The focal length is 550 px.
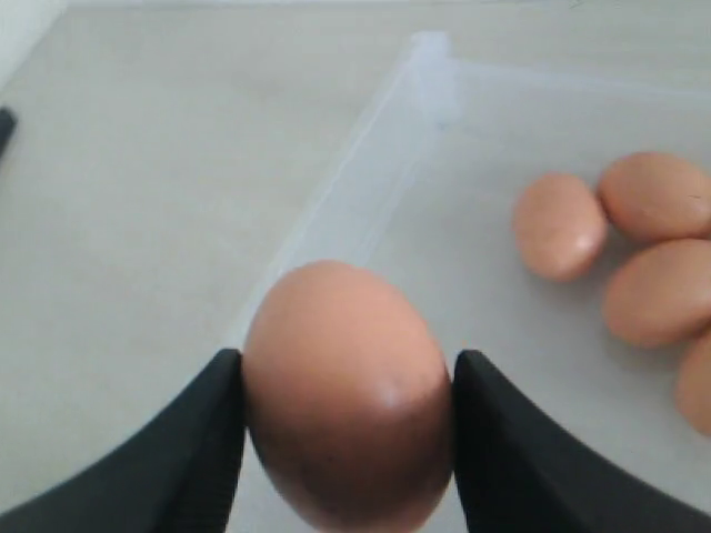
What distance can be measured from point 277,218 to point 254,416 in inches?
12.03

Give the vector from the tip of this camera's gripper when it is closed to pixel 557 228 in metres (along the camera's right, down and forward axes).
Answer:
(0.095, -0.039, 0.136)

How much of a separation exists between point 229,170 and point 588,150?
0.884 feet

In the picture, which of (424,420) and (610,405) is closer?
(424,420)

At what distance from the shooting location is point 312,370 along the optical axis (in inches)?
3.71

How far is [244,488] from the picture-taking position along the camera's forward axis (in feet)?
1.008

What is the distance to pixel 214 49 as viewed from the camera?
1.800 ft

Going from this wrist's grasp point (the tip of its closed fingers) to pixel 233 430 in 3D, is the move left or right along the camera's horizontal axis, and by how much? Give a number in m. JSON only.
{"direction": "left", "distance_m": 0.022}

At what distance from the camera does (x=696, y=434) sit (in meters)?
0.238

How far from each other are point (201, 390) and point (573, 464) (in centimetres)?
6.0

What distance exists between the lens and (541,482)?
7.2 cm

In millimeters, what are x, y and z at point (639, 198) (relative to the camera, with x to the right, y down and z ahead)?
(129, -21, 250)

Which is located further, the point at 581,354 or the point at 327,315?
the point at 581,354

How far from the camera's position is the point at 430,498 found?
3.97 inches

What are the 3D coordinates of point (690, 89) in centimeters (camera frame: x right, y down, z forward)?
(19.5, -9.0, 32.1)

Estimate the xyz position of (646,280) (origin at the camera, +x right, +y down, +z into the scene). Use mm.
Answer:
(123, 15, 233)

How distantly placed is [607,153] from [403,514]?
282mm

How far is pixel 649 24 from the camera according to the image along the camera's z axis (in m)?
0.353

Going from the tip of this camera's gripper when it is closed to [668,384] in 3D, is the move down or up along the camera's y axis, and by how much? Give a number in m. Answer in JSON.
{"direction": "down", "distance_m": 0.032}

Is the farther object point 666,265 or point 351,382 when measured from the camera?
point 666,265

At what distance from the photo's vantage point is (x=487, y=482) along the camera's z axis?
0.096 meters

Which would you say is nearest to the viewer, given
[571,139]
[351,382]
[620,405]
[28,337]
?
[351,382]

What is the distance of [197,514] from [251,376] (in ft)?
0.082

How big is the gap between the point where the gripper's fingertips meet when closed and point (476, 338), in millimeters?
192

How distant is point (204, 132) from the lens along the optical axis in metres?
0.487

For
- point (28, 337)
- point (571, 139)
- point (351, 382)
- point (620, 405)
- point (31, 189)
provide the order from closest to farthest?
point (351, 382) < point (620, 405) < point (571, 139) < point (28, 337) < point (31, 189)

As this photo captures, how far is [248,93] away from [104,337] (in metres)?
0.237
